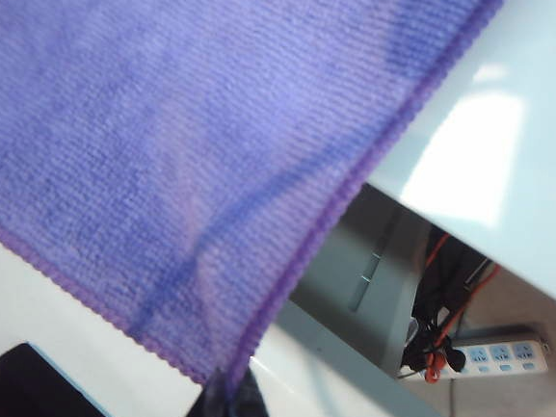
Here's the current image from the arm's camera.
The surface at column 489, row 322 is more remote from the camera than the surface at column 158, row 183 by 91 cm.
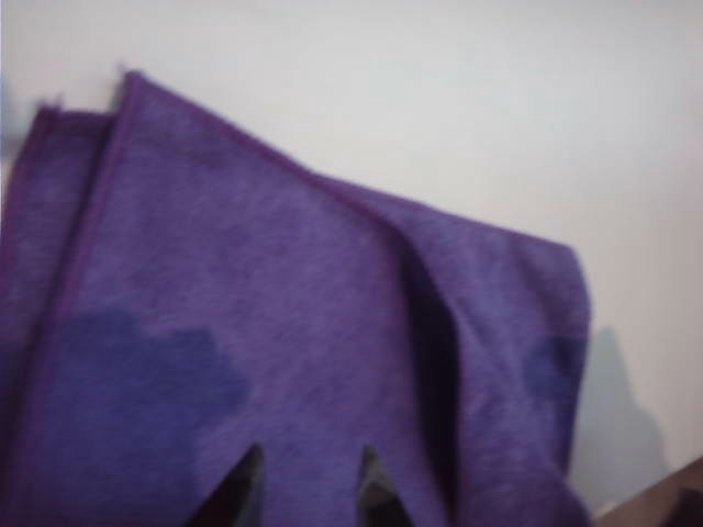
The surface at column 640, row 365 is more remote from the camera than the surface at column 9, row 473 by 25 cm.
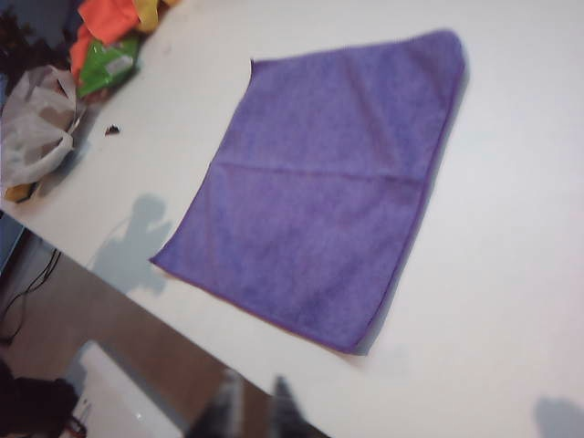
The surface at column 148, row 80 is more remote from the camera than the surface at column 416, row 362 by 47 cm.
